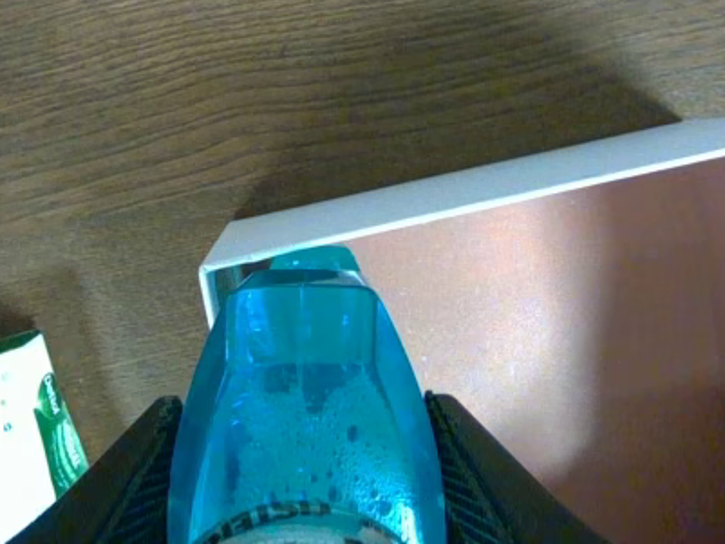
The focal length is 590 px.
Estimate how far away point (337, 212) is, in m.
0.19
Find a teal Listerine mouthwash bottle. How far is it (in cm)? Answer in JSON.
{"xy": [304, 465], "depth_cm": 7.1}
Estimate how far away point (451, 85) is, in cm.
23.3
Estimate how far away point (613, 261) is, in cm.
24.3
